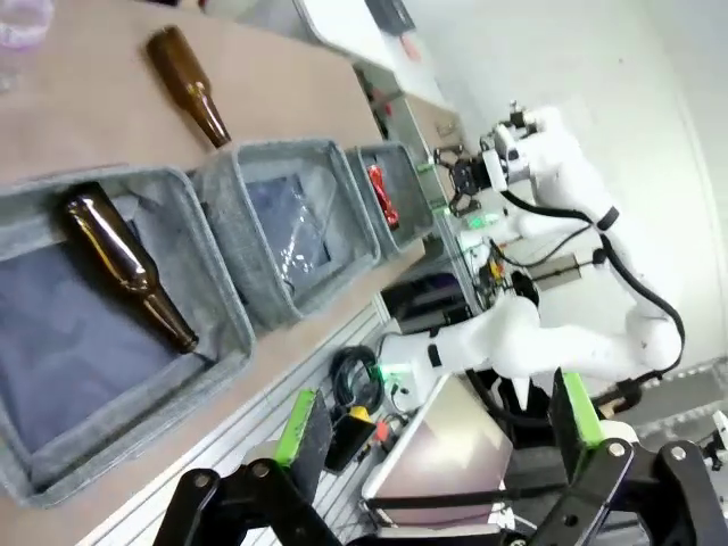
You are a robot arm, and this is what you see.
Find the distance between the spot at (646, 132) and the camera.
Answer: 256.5 cm
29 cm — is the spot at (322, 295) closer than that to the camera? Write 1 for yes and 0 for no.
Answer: 0
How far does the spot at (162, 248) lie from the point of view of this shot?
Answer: 41.2 cm
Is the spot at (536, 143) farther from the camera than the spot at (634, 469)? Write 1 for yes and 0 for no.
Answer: 1
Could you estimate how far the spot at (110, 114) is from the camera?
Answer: 39.4 cm
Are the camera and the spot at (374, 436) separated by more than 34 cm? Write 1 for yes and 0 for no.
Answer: 1
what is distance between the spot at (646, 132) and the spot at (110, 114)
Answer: 346.1 cm
